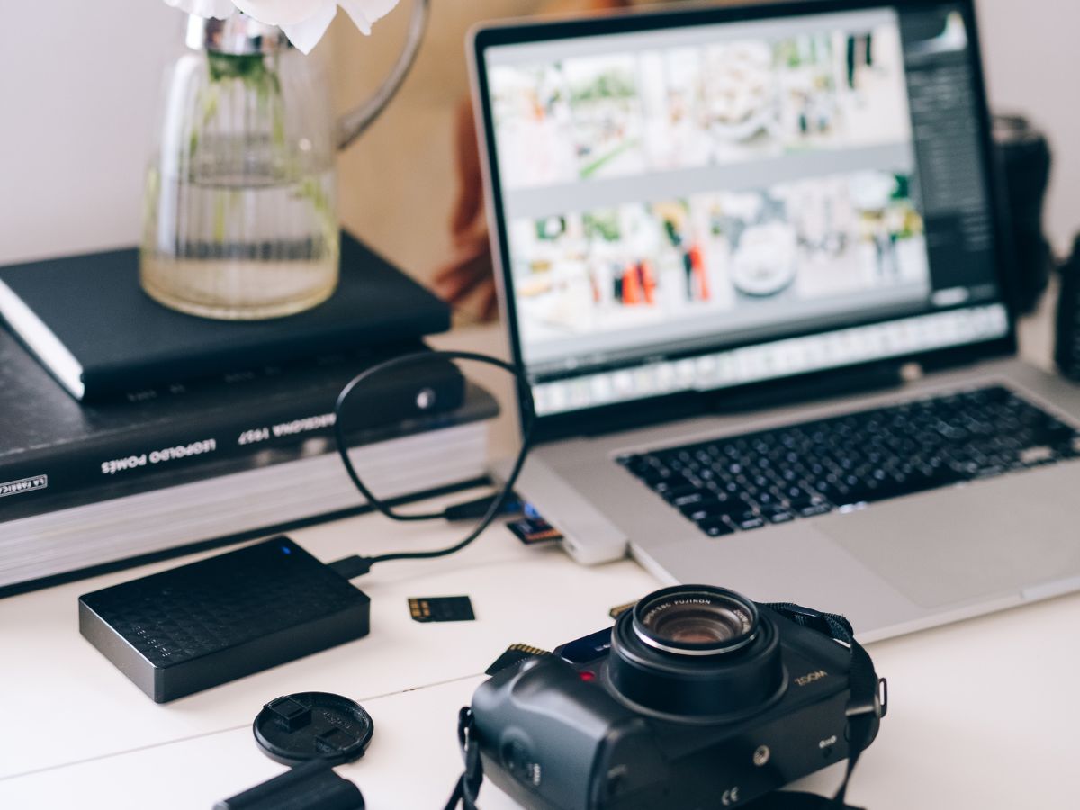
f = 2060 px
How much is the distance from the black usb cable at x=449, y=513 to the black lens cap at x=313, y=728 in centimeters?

17.3

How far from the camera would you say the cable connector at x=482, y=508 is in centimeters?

93.4

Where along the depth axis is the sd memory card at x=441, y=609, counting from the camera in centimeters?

85.6

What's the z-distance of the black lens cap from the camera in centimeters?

77.3

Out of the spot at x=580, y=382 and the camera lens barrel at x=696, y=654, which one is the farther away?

spot at x=580, y=382

